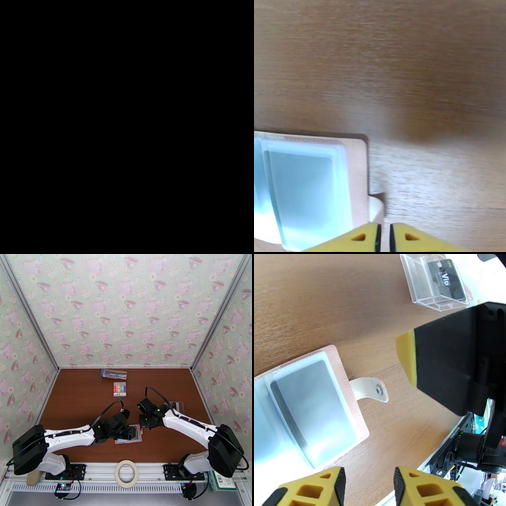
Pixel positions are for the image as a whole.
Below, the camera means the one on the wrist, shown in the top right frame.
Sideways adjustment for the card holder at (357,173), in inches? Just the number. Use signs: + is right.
-1.0
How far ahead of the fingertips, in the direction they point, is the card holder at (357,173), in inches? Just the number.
2.2
